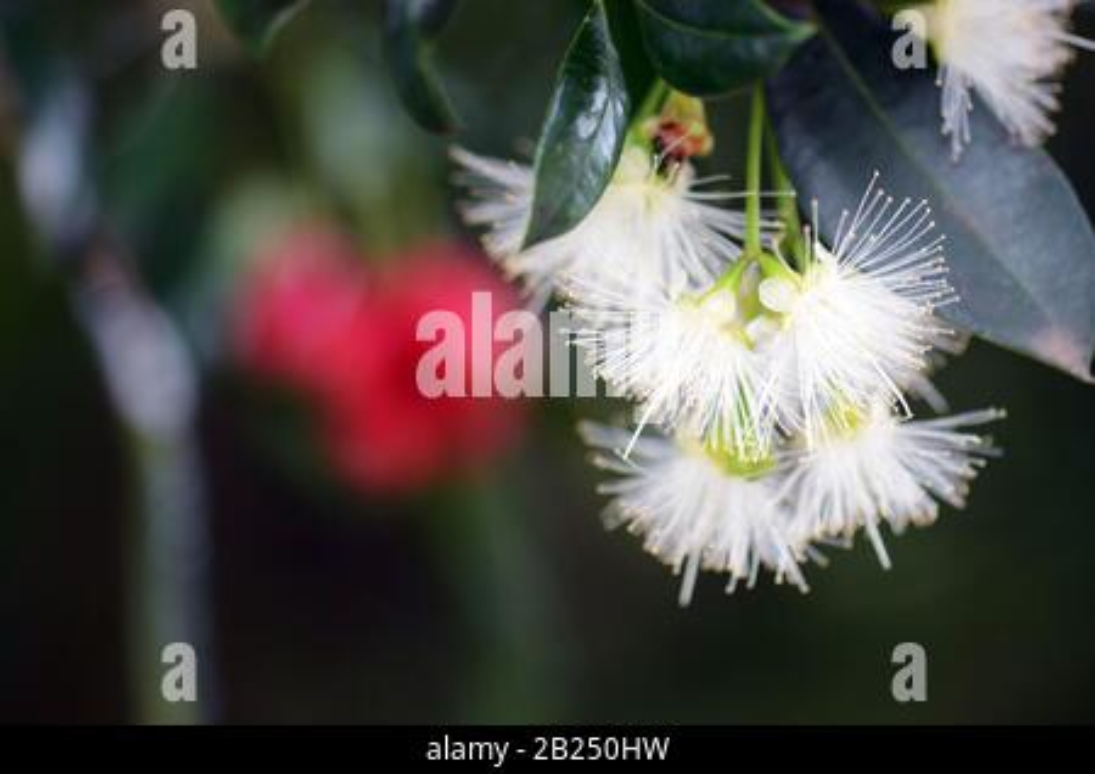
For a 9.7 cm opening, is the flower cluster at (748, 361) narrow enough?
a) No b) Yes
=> b)
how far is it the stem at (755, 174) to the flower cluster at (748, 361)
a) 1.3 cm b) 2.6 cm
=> b)
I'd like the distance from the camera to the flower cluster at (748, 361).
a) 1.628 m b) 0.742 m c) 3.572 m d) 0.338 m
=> d)
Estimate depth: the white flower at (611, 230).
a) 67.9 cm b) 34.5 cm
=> b)
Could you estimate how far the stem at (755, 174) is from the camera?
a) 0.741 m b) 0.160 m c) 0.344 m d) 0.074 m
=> c)
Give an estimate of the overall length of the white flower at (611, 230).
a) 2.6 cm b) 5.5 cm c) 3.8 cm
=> c)
